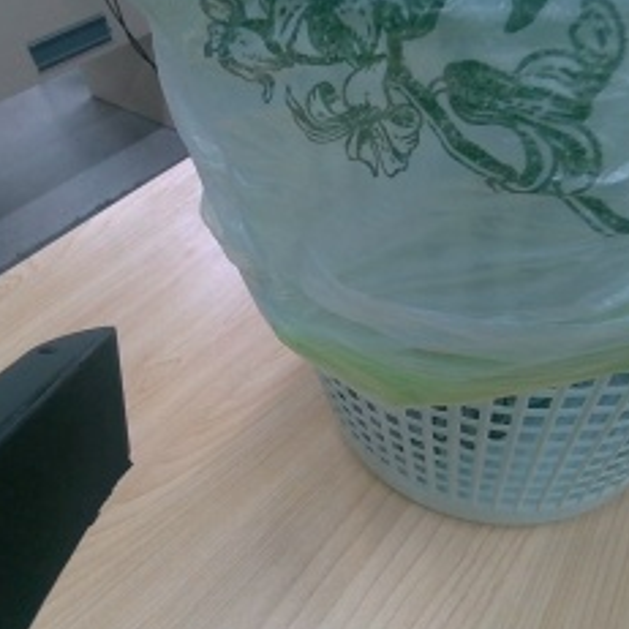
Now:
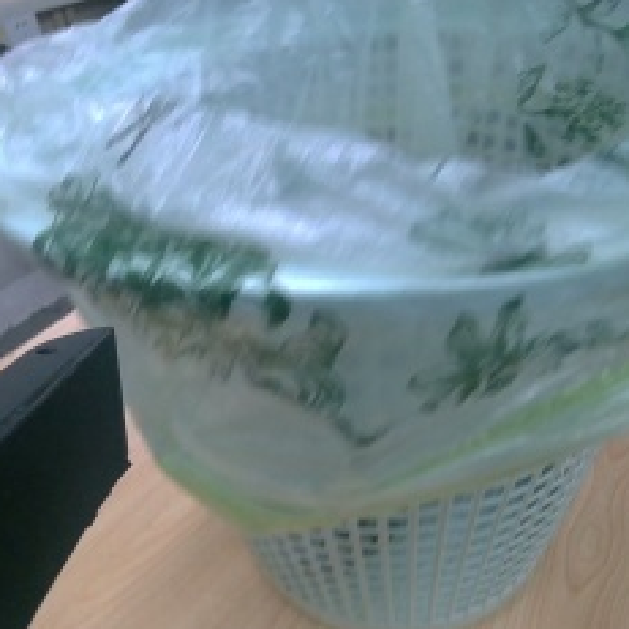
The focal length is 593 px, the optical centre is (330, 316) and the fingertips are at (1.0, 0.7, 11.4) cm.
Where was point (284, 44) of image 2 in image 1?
out of view
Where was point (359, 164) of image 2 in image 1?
out of view
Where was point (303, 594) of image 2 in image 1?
[400, 470]
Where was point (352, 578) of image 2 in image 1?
[468, 460]
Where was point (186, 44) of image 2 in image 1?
out of view
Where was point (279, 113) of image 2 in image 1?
out of view
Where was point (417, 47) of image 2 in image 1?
out of view
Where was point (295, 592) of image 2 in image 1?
[390, 465]
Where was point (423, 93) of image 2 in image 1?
out of view
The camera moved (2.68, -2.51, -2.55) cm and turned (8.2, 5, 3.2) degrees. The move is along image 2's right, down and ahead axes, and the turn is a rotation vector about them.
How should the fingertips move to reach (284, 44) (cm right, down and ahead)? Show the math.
Match in image 1: out of view, so can't triangulate
Depth by eye ≈ 31.0 cm
Right of the camera = (x − centre x) × depth / focal length = (284 − 330) × 31.0 / 593 = -2.4 cm
Down from the camera = (y − centre y) × depth / focal length = (44 − 316) × 31.0 / 593 = -14.2 cm
From the fingertips = (right, down, depth) − fingertips = (-2.4, -14.2, 31.0) − (1.0, 0.7, 11.4) = (-3.4, -14.9, 19.6) cm
Would closing now pinch that exact spot? no
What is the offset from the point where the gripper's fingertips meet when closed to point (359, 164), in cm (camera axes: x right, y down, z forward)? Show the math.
Match in image 1: out of view, so can't triangulate
Depth by eye ≈ 13.8 cm
Right of the camera = (x − centre x) × depth / focal length = (359 − 330) × 13.8 / 593 = 0.7 cm
Down from the camera = (y − centre y) × depth / focal length = (164 − 316) × 13.8 / 593 = -3.5 cm
From the fingertips = (right, down, depth) − fingertips = (0.7, -3.5, 13.8) − (1.0, 0.7, 11.4) = (-0.3, -4.2, 2.4) cm
Would closing now pinch that exact spot? no
